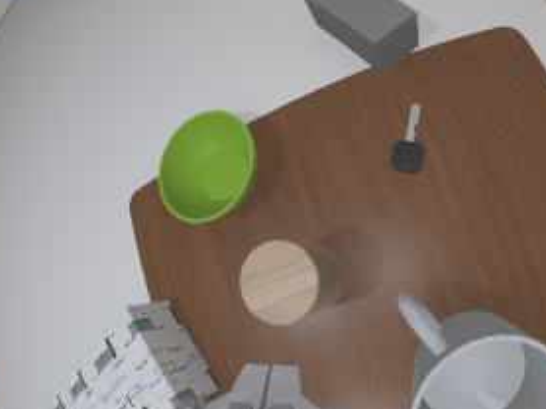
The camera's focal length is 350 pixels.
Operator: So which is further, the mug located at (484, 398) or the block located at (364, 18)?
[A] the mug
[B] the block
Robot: B
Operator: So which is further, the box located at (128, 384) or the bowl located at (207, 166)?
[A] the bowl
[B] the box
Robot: A
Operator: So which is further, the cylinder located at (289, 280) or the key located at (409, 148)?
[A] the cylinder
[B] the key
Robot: B
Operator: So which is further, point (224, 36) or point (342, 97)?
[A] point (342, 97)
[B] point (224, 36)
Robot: B
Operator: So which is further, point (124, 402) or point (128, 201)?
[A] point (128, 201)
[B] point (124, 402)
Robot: A
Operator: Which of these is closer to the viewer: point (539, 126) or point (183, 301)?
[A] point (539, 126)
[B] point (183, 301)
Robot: A
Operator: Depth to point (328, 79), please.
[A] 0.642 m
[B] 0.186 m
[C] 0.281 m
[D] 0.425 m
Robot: C
